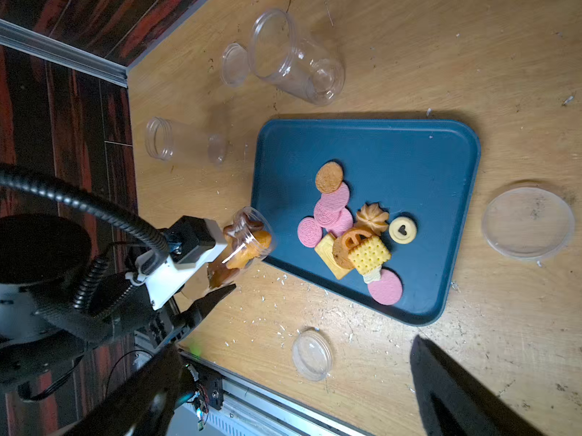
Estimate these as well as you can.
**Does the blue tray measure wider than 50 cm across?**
no

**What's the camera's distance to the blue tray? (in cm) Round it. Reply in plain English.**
Approximately 29 cm.

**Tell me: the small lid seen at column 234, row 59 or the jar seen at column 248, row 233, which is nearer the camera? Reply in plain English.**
It looks like the jar is nearer.

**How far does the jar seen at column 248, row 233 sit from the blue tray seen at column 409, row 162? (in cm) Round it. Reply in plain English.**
About 20 cm, straight-line.

